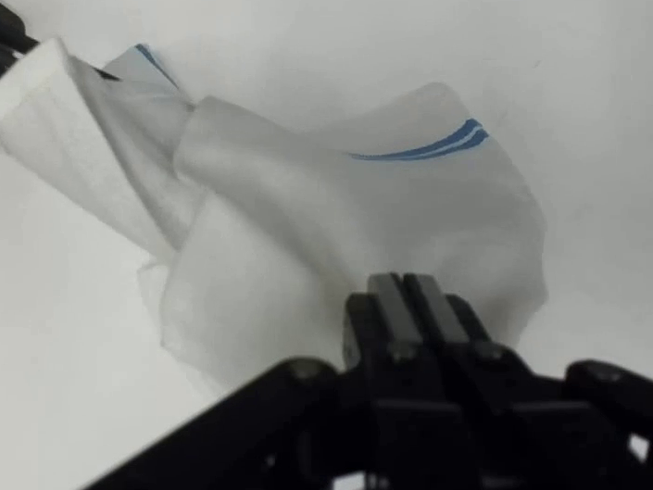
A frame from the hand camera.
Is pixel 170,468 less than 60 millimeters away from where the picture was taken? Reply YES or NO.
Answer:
NO
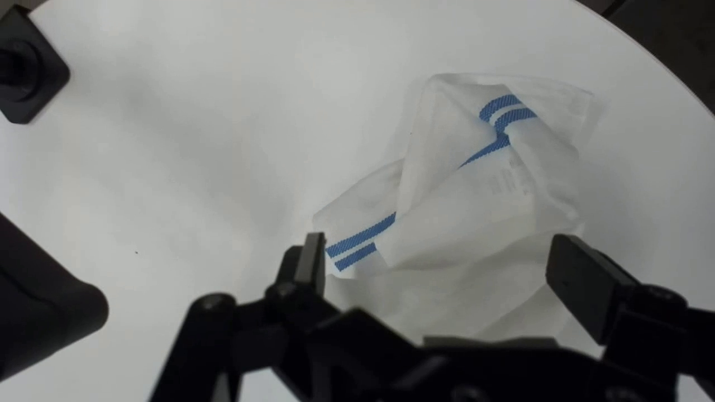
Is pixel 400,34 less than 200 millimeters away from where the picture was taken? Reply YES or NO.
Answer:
NO
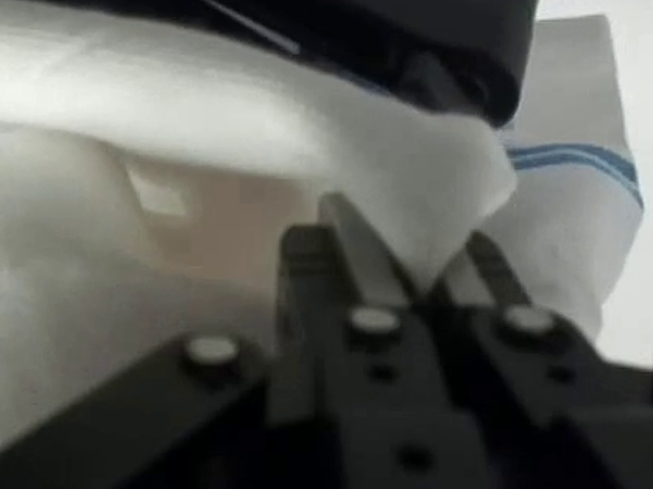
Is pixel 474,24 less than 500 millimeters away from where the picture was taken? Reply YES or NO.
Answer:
YES
